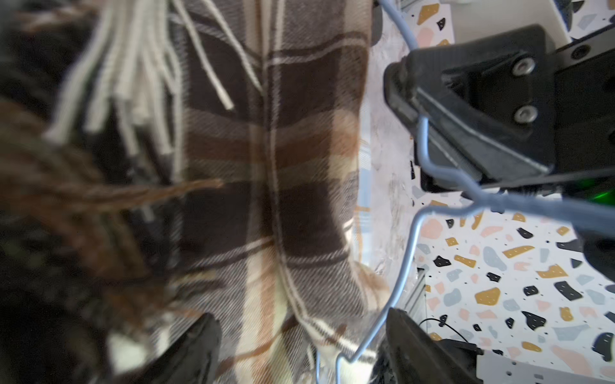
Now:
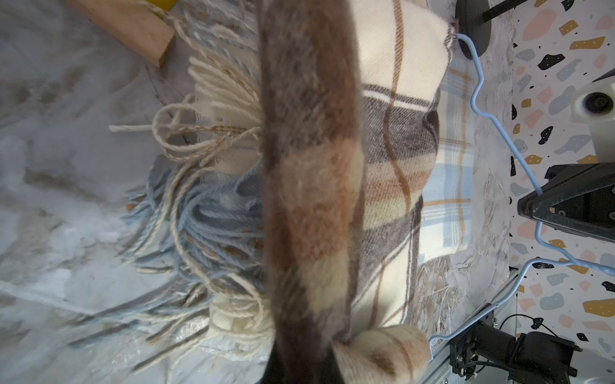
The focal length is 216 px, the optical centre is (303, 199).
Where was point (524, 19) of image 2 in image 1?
[409, 34]
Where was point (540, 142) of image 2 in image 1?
hidden
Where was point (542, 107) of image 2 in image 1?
hidden
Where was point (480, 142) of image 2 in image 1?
[382, 138]
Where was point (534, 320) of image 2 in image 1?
[441, 318]
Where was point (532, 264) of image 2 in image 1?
[434, 262]
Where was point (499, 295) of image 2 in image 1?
[411, 300]
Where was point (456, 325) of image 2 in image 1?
[372, 348]
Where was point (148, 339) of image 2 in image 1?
out of view
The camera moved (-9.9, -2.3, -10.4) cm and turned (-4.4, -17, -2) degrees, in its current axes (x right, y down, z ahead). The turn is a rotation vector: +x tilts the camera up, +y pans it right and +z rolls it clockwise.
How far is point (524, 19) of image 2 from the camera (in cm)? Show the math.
Same point in image 1: (409, 34)
Lens distortion: small, but non-square pixels can throw off triangulation
Depth ~ 56.0 cm
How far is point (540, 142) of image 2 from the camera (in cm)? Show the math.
Same point in image 1: hidden, so can't triangulate
Depth ~ 57.1 cm
